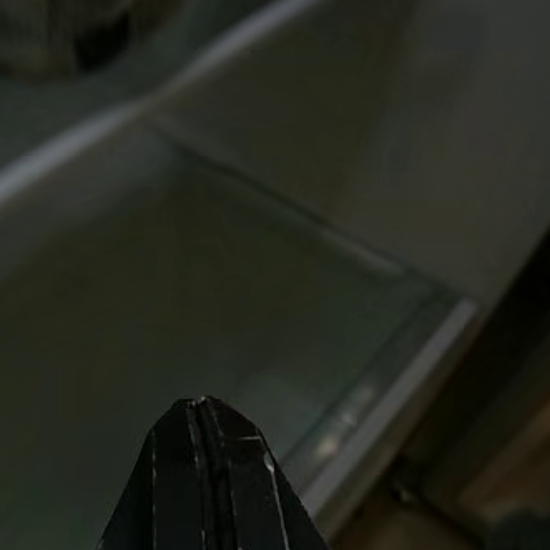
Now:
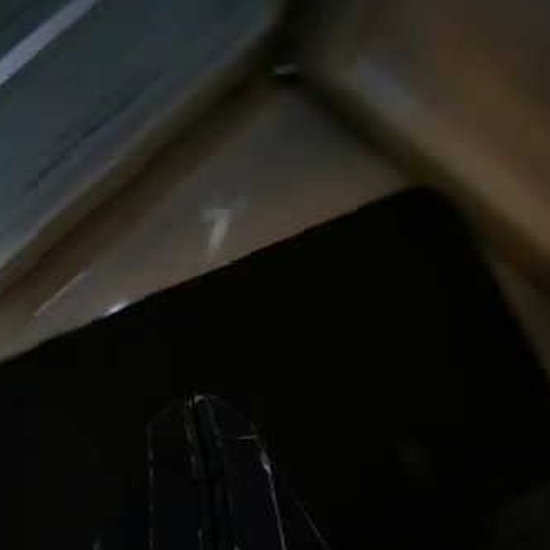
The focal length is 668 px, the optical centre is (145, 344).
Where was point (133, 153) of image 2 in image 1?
out of view
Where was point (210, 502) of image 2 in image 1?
on the gripper
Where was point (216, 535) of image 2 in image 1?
on the gripper
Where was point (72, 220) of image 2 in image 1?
out of view
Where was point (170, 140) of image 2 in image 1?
out of view
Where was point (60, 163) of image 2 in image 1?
out of view
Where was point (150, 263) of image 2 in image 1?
out of view
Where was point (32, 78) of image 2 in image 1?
out of view
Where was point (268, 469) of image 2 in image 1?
on the gripper
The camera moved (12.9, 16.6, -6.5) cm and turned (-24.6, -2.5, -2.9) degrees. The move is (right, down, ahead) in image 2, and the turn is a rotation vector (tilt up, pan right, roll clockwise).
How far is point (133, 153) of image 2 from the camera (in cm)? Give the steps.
Same point in image 1: out of view, so can't triangulate
Depth by eye ~ 62.2 cm
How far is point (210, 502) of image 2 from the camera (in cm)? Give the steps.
Same point in image 1: it moves with the camera, so can't triangulate
Depth by eye ~ 7.7 cm
